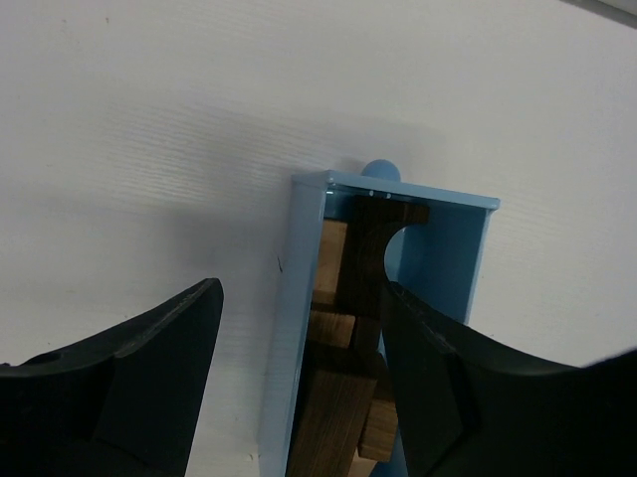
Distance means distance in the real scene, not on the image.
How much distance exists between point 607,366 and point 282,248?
191mm

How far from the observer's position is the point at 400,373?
0.116 metres

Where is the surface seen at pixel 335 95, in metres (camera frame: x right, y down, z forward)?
(0.012, -0.084, 0.218)

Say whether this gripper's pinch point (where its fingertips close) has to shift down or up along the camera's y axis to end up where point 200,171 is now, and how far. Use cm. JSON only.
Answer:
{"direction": "up", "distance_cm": 5.6}

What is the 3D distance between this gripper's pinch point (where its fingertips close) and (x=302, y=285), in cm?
1.0

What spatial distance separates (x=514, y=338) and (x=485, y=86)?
0.556ft

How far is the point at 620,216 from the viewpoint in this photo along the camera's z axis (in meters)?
0.275

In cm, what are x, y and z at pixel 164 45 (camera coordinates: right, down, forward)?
(-7.6, -10.1, 19.5)

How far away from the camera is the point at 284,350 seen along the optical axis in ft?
0.614

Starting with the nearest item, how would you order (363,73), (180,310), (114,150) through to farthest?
(180,310)
(114,150)
(363,73)

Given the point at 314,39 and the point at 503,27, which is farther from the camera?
the point at 503,27

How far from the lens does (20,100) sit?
185 millimetres

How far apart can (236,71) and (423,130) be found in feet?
0.369

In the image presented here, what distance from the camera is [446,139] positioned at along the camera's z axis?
0.776 ft

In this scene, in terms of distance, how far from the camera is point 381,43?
0.719ft

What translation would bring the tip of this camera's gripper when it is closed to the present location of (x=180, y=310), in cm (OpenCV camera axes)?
(-3.2, 0.2, -4.0)

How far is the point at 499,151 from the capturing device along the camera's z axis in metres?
0.246

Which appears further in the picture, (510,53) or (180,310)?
(510,53)

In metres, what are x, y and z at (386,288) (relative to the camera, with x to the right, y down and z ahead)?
(0.026, 0.016, 0.139)

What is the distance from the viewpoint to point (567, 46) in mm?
246

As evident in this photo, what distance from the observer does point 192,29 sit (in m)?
0.197

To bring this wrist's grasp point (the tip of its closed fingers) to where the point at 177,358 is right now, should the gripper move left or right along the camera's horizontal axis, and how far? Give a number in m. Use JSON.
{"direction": "left", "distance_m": 0.032}

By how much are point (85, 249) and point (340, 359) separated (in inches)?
5.59

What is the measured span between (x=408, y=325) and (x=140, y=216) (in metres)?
0.157

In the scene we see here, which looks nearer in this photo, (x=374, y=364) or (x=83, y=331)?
(x=374, y=364)

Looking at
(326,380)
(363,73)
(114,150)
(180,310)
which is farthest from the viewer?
(363,73)

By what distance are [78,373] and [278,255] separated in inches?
6.39
